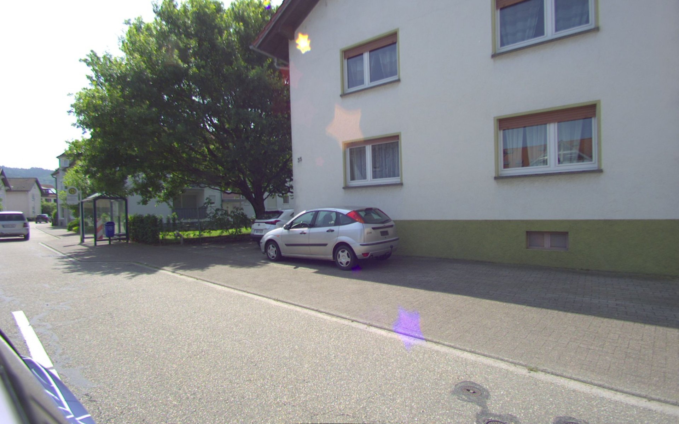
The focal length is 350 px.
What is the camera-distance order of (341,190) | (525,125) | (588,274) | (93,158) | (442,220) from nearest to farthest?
(588,274) < (525,125) < (442,220) < (341,190) < (93,158)

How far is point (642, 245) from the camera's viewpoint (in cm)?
665

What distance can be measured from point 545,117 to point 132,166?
49.1ft

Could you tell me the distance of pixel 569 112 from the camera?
24.2ft

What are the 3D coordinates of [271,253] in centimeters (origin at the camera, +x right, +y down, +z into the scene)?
(-174, 115, 979)

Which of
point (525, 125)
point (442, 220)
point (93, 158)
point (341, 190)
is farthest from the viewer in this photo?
point (93, 158)

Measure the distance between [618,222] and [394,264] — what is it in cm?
452

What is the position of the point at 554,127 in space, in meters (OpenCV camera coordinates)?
(4.72, -1.75, 7.56)

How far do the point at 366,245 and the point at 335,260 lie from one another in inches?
37.3

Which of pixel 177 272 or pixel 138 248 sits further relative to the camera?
pixel 138 248

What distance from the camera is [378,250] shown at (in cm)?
800

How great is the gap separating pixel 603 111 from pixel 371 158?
5.40 metres

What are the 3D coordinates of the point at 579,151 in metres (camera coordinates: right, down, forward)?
(5.24, -1.24, 7.55)

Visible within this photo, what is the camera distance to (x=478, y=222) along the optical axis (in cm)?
842

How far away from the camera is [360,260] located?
27.0 ft

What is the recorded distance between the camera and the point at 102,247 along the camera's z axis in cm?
1687

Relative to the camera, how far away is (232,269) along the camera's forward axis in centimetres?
914

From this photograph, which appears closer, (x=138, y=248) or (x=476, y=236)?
(x=476, y=236)

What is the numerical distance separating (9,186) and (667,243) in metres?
106

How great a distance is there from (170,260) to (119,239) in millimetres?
9046

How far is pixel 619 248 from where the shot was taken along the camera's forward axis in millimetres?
6853

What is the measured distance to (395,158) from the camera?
10.2m
